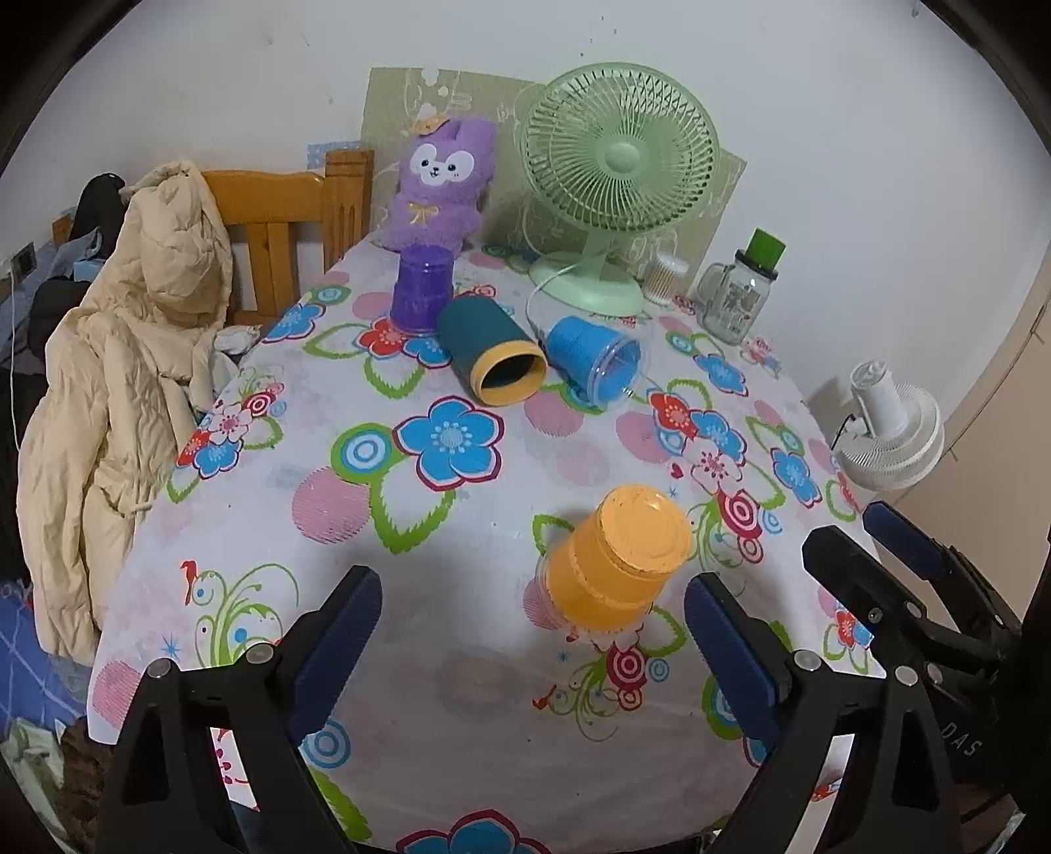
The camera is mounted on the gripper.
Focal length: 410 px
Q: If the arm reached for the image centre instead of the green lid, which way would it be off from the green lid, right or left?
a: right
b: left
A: b: left
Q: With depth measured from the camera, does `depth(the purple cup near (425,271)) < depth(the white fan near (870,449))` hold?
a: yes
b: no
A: a: yes
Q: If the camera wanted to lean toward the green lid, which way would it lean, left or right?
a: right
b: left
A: a: right
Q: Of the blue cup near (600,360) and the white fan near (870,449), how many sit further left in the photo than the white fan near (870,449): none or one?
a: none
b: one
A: b: one
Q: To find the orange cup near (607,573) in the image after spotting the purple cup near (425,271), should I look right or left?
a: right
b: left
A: a: right
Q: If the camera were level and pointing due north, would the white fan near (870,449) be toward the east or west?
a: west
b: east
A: b: east
